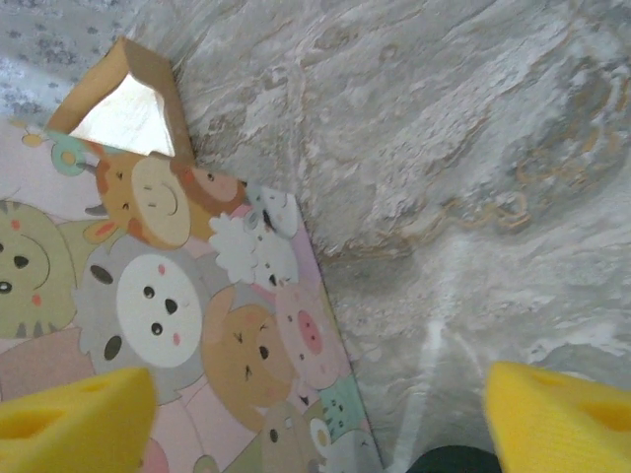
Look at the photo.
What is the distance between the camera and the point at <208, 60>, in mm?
382mm.
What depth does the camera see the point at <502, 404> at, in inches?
3.4in.
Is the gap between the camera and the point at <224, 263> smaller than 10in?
Yes.
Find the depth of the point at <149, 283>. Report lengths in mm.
174mm.
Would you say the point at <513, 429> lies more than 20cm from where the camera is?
No.
